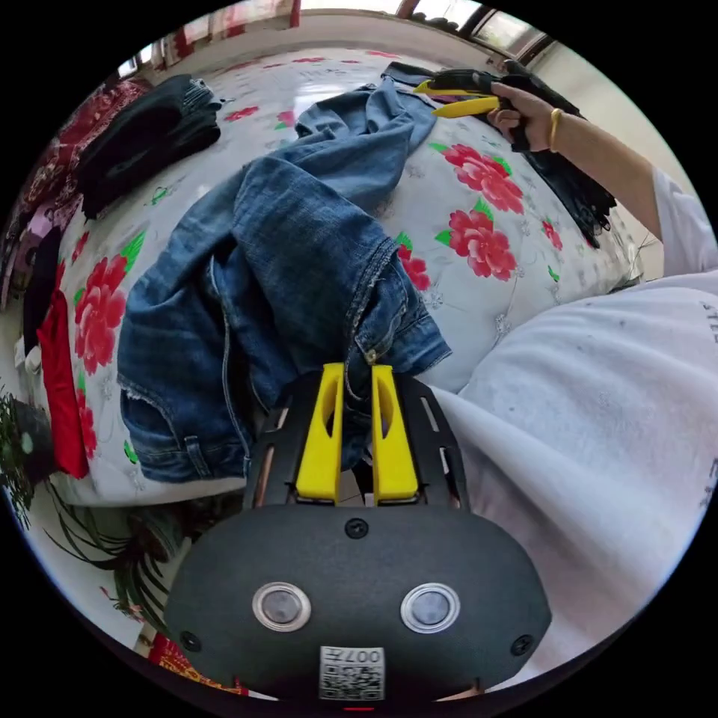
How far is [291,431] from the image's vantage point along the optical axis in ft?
0.258

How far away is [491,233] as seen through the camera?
241 mm

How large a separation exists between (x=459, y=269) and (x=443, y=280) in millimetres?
32

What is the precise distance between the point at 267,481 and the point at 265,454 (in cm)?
1.1

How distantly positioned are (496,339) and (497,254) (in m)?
0.130

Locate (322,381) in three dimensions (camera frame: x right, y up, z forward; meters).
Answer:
(-0.019, -0.008, 0.104)

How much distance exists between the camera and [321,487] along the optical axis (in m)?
0.061

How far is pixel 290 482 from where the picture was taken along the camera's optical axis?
0.202ft

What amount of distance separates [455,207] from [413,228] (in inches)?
3.60

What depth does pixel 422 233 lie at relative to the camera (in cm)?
22.4

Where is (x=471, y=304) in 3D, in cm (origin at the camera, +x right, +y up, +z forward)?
(13.3, 7.4, 22.6)

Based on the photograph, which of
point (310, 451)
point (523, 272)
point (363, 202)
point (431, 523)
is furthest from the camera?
point (523, 272)

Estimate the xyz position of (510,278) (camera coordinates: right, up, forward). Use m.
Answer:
(0.213, 0.124, 0.240)

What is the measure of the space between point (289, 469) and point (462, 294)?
248mm

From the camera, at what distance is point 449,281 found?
0.735 ft

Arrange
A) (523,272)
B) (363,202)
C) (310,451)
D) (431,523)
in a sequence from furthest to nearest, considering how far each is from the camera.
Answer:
(523,272) → (363,202) → (310,451) → (431,523)

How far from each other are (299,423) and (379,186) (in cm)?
26.1

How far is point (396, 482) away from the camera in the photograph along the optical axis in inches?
2.51

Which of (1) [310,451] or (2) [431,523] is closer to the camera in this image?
(2) [431,523]

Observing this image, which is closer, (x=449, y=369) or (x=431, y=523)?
(x=431, y=523)

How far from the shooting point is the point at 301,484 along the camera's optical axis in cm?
6.2

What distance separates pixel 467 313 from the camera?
0.224 meters

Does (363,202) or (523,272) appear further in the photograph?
(523,272)
